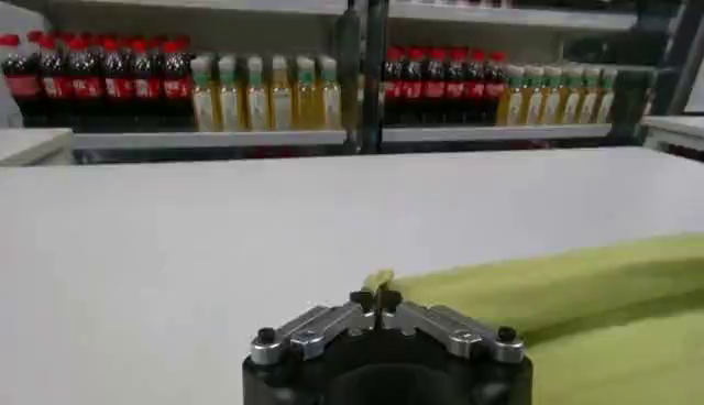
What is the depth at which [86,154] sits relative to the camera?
1190mm

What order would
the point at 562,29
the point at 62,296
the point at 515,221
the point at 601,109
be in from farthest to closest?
the point at 562,29 > the point at 601,109 > the point at 515,221 > the point at 62,296

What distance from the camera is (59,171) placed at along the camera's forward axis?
0.502 metres

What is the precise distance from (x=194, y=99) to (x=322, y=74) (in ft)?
1.207

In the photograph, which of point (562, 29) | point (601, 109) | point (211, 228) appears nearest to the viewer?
point (211, 228)

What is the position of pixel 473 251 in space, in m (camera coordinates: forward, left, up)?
(0.345, -0.115, -0.042)

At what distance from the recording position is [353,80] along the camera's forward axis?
3.294 feet

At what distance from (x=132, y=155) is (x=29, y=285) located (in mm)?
1034

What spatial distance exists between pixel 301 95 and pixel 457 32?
71.1 cm

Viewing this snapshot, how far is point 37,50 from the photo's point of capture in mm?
910

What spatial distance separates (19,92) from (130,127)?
248mm

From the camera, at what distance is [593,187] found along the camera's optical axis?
0.527 meters

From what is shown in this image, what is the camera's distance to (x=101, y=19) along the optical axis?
1126 mm

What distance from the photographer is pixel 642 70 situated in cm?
119.7

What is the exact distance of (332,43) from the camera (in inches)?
46.18

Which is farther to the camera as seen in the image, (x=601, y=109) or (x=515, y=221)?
(x=601, y=109)

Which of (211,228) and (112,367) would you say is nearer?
(112,367)

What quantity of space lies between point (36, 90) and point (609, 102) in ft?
5.758

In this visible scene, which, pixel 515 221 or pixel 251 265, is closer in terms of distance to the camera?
pixel 251 265

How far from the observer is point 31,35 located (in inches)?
37.61

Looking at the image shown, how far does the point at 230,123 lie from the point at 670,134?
4.345 ft

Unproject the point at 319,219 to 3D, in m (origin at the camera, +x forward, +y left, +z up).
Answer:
(0.397, 0.036, -0.014)

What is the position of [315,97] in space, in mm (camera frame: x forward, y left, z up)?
(1075, 112, 324)
